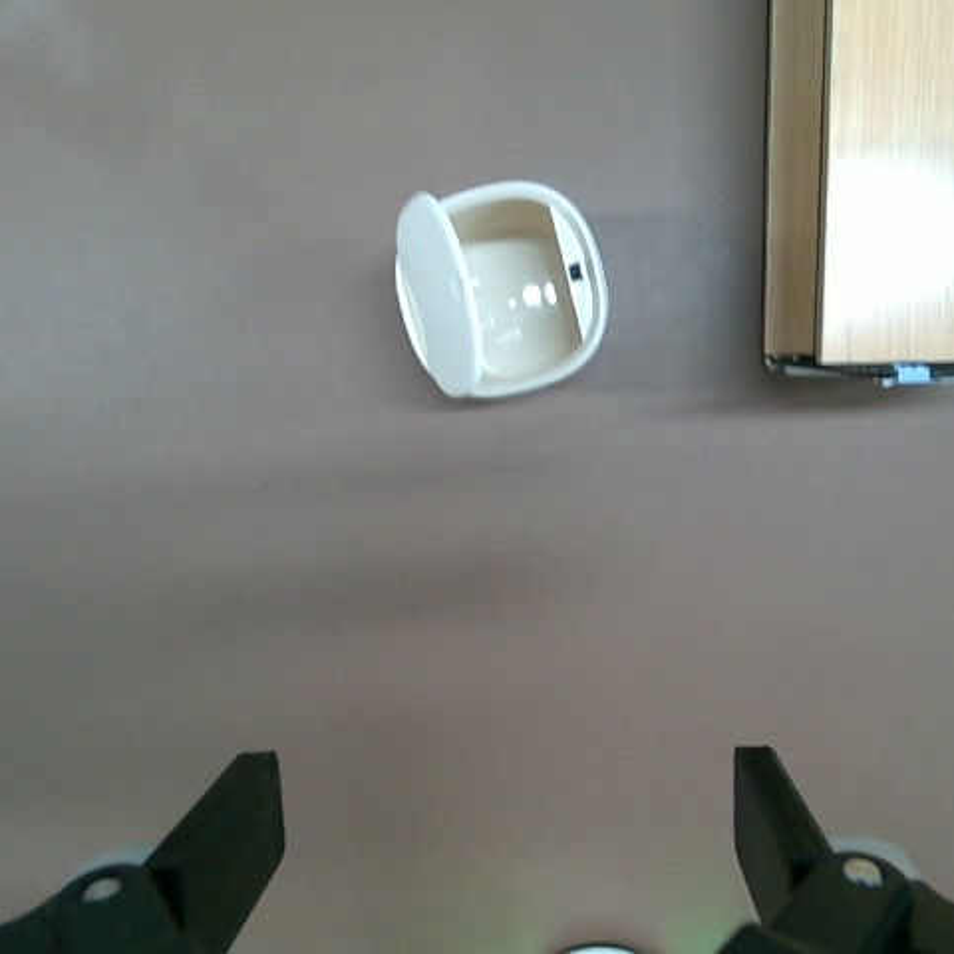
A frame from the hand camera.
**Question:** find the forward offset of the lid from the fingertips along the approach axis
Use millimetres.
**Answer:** 346

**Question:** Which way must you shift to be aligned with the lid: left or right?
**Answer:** left

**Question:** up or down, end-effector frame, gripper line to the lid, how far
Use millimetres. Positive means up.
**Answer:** +154

